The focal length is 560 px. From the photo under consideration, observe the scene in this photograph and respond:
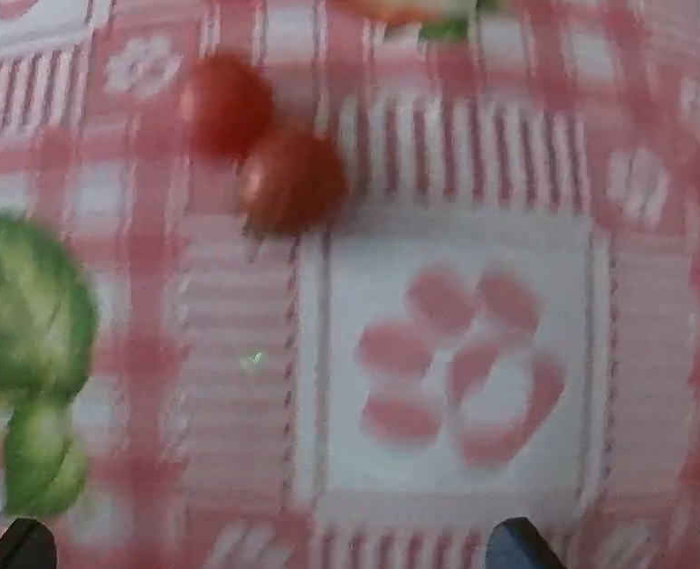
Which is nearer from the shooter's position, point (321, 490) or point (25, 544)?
point (25, 544)

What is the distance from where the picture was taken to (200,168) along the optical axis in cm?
12.8

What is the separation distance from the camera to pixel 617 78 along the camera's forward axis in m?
0.135

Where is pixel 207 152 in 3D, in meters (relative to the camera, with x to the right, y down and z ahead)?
(-0.032, -0.031, 0.123)

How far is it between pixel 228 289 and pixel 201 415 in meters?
0.030

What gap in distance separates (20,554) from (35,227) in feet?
0.267

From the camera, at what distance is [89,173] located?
0.419ft

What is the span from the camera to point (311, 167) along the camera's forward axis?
0.108 m

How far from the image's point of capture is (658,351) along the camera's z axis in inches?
5.02

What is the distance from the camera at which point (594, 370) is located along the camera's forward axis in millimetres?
126

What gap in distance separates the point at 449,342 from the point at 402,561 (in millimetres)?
52

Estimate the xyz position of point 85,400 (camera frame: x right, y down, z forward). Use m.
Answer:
(-0.063, 0.027, 0.121)

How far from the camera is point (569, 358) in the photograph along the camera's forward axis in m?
0.126

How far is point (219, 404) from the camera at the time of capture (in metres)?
0.122

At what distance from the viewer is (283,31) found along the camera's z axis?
133 millimetres

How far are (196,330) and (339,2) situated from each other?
93 millimetres

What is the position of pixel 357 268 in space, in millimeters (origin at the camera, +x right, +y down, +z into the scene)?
(2, -4, 126)

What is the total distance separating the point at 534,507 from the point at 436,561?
2.7cm

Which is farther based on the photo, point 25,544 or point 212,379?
point 212,379

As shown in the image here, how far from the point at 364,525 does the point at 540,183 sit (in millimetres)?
92
